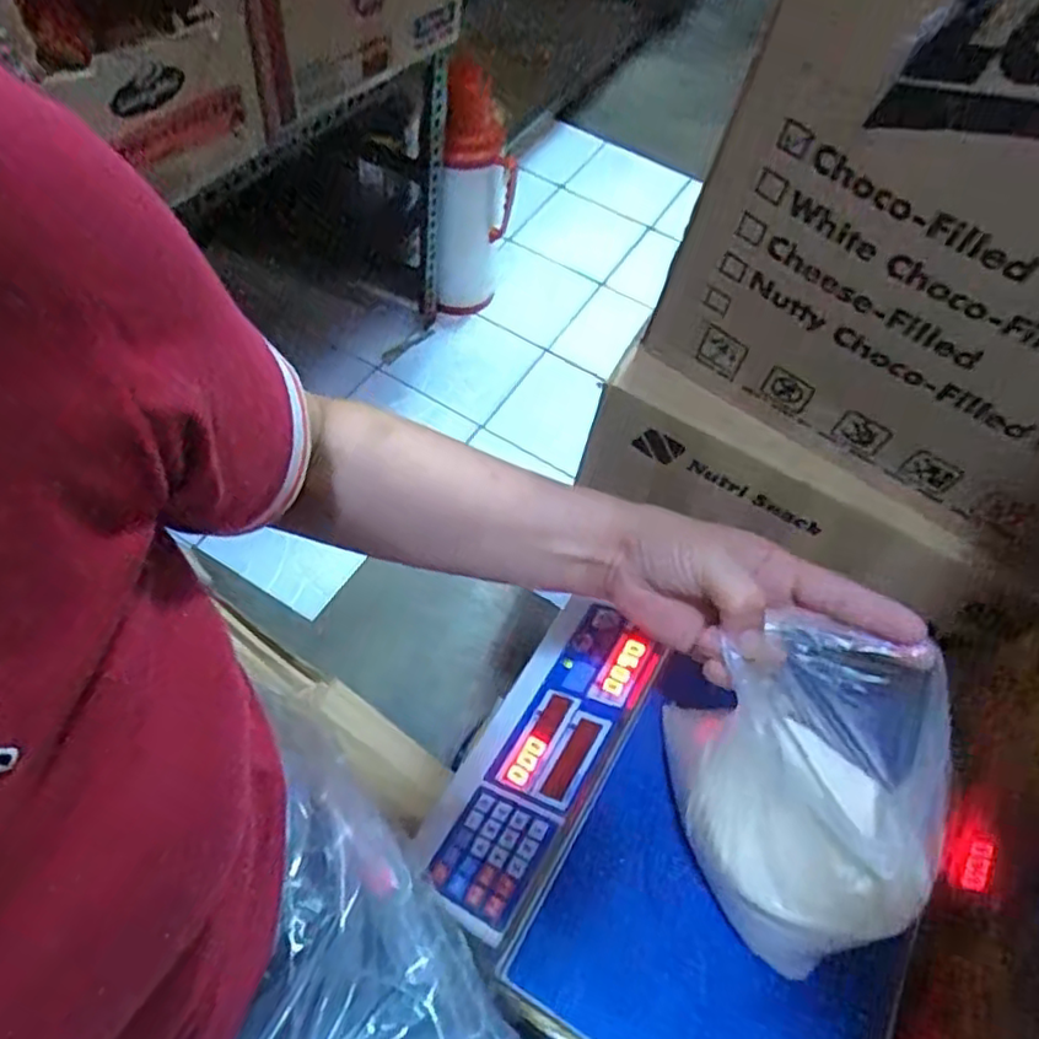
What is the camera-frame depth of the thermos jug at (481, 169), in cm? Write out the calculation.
Opposite edges: (480, 65), (461, 316)
Physical span across the line of sight ≈ 37.8 cm
Span in pixels = √((480 − 461)² + (316 − 65)²) = 252 px
Focal length ≈ 740 px
Depth = focal length × physical span / span in pixels = 740 × 37.8 / 252 = 111.0 cm
